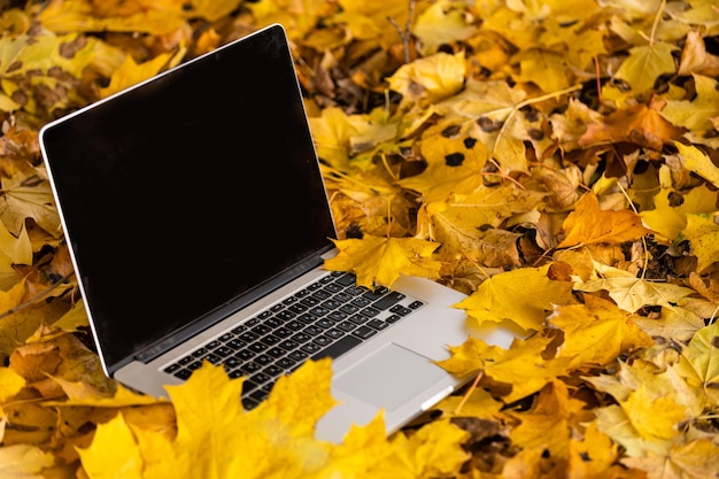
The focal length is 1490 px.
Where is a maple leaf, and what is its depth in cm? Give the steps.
Pixel: (508, 364)
Edges: (438, 362), (567, 370)
Size in pixels = sqrt((567 - 438)^2 + (370 - 362)^2) = 129 px
Actual size ≈ 10.3 cm
Depth = focal length * actual size / size in pixels = 1490 * 10.3 / 129 = 119.0 cm
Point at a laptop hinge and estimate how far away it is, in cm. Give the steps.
Pixel: (229, 308)
Edges: (137, 358), (330, 248)
Size in pixels = sqrt((330 - 137)^2 + (358 - 248)^2) = 222 px
Actual size ≈ 18.6 cm
Depth = focal length * actual size / size in pixels = 1490 * 18.6 / 222 = 124.8 cm
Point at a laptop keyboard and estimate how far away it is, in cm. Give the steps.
Pixel: (298, 332)
Edges: (169, 373), (401, 293)
Size in pixels = sqrt((401 - 169)^2 + (373 - 293)^2) = 245 px
Actual size ≈ 20.3 cm
Depth = focal length * actual size / size in pixels = 1490 * 20.3 / 245 = 123.5 cm
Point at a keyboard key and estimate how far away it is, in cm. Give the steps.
Pixel: (338, 348)
Edges: (312, 358), (360, 339)
Size in pixels = sqrt((360 - 312)^2 + (358 - 339)^2) = 52 px
Actual size ≈ 4.2 cm
Depth = focal length * actual size / size in pixels = 1490 * 4.2 / 52 = 120.3 cm
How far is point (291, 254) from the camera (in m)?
1.298
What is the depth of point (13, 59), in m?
1.627
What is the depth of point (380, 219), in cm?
142.8
